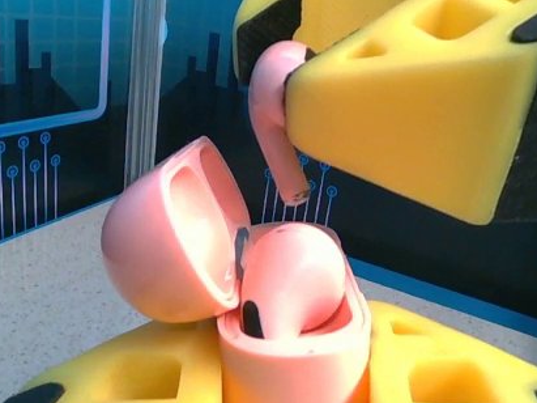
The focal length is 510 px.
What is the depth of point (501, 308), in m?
0.714
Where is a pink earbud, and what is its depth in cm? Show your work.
Location: (294, 275)
Opposite edges: (293, 223), (293, 338)
Size in pixels = 338 - 223 = 115 px
True size ≈ 1.6 cm
Distance = focal length × true size / size in pixels = 510 × 1.6 / 115 = 7.1 cm
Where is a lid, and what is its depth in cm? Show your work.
Location: (173, 227)
Opposite edges: (146, 176), (215, 314)
Size in pixels = √((215 - 146)² + (314 - 176)²) = 154 px
True size ≈ 2.0 cm
Distance = focal length × true size / size in pixels = 510 × 2.0 / 154 = 6.6 cm
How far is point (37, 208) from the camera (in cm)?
76.3
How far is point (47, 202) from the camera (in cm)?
77.8
